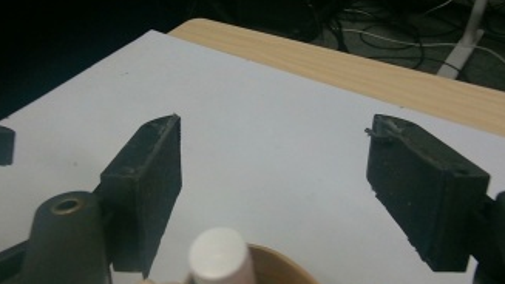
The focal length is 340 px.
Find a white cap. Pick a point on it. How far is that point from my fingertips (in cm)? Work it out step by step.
Where the fingertips would meet: pixel (271, 137), depth ≈ 11.2 cm
White cap: pixel (220, 253), depth ≈ 13.9 cm
Forward = object depth - fingertip depth = 13.9 - 11.2 = 2.7 cm
Right of the fingertips ≈ -1.9 cm
Down from the fingertips ≈ 5.0 cm
Straight-line distance = sqrt(forward^2 + right^2 + down^2) = sqrt(2.7^2 + (-1.9)^2 + 5.0^2) = 6.0 cm
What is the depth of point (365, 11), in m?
1.775
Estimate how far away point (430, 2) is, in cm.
167.6
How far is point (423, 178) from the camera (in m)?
0.074
